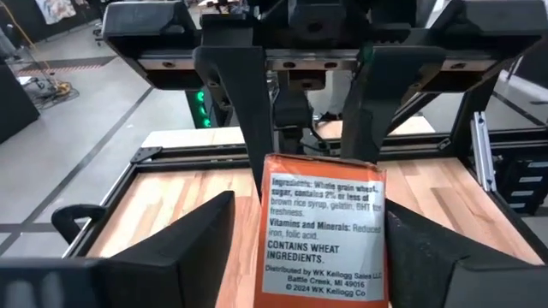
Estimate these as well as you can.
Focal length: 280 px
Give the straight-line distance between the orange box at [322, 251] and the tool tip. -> roughly 3.3cm
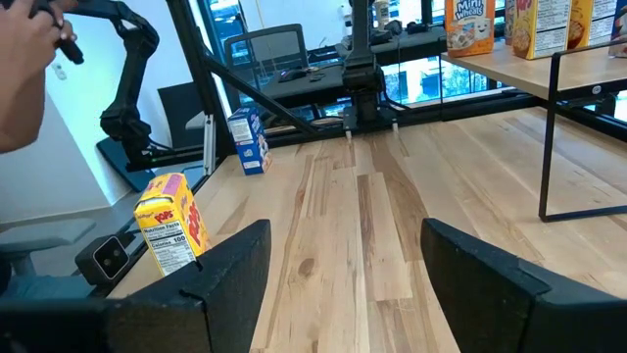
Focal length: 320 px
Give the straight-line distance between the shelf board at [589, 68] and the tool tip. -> roughly 38.8cm
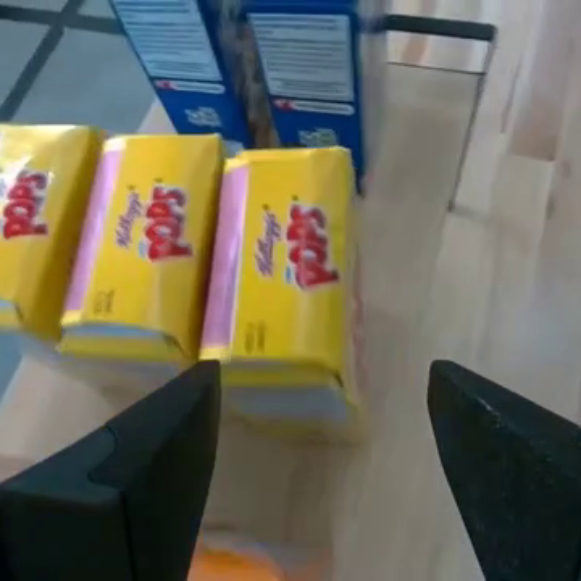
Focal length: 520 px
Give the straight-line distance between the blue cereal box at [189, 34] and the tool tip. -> roughly 17.5cm
